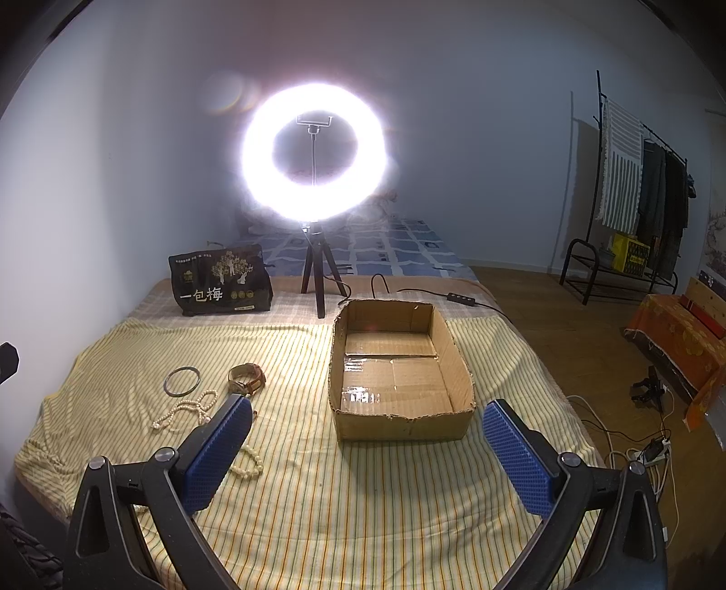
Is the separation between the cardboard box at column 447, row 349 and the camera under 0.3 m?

no

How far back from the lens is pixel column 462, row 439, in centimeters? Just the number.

31.6

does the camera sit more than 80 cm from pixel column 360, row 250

yes

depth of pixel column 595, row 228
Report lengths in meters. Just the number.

1.619

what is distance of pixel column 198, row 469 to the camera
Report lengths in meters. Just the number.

0.063

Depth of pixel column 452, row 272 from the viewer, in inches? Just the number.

34.4

